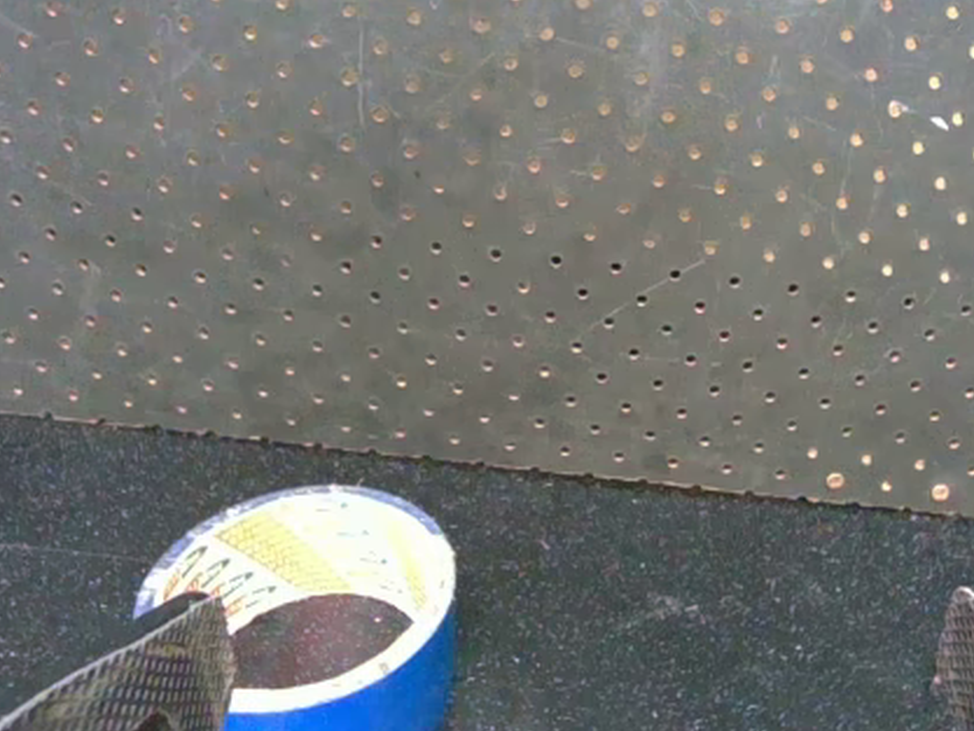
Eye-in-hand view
To bring the pegboard near (839,223) to the tape roll near (309,540), is the motion to the right or to the left in the image?
1) right
2) left
2
From the tape roll near (309,540), which vertical direction in the image leads to the pegboard near (839,223)? Pick up or down.
1) down
2) up
2
Would a 0.2m forward shift leave the gripper's fingertips short of the tape roll near (309,540)?
1) No
2) Yes
1
